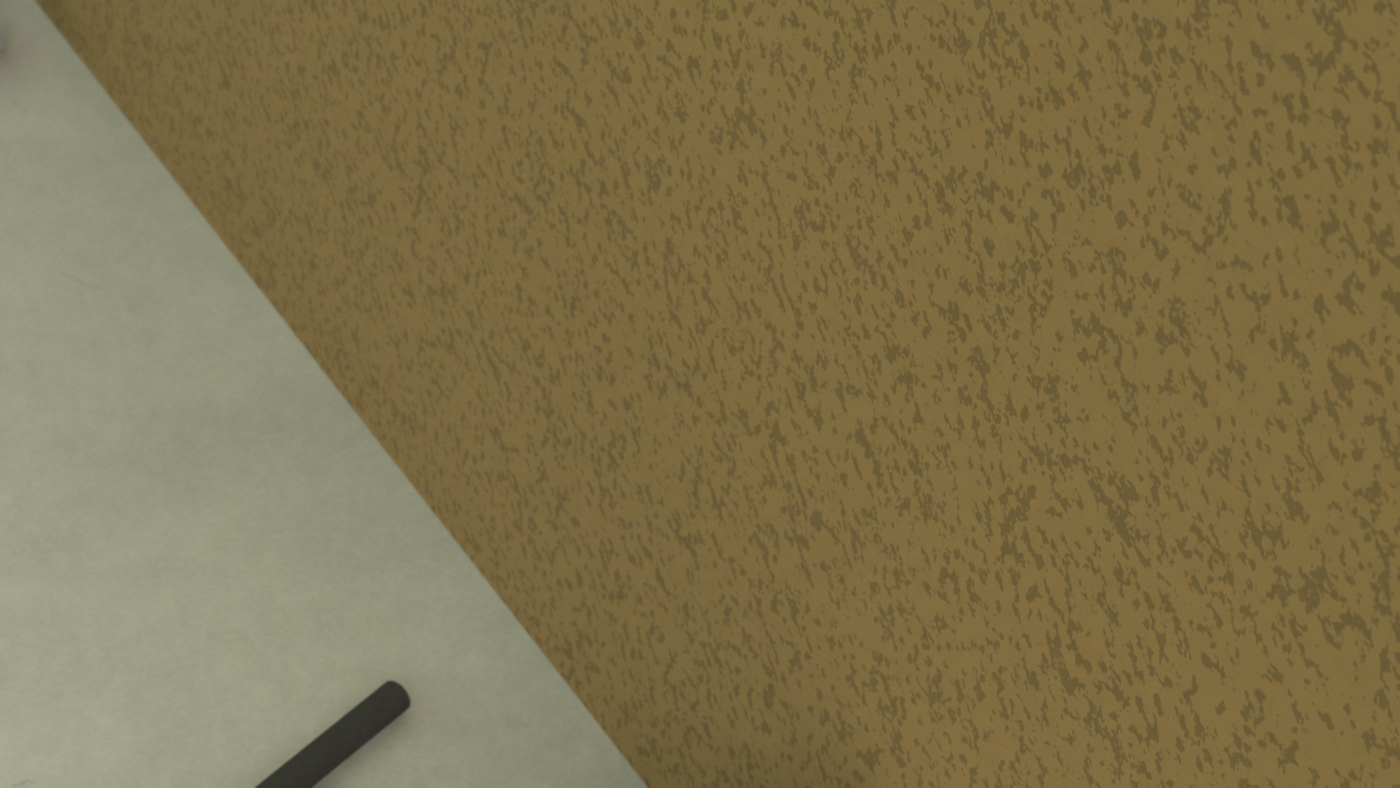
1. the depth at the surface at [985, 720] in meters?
0.298
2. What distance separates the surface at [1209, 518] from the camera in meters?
0.255
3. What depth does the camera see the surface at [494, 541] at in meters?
0.407
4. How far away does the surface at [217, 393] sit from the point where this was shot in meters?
0.449
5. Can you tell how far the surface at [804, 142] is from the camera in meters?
0.301
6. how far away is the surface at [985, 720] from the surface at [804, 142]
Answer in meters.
0.052
